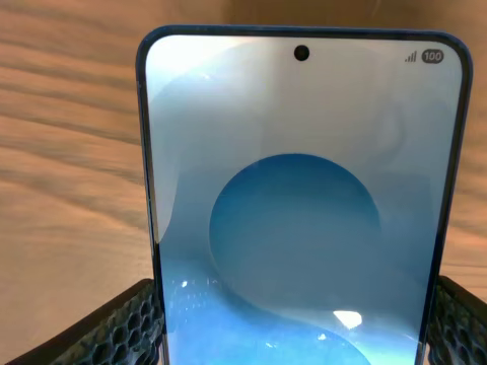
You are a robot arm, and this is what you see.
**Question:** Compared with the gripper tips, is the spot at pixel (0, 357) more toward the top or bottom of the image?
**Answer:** bottom

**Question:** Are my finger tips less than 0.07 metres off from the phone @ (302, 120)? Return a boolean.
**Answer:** true

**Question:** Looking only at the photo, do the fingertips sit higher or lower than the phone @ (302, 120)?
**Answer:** lower

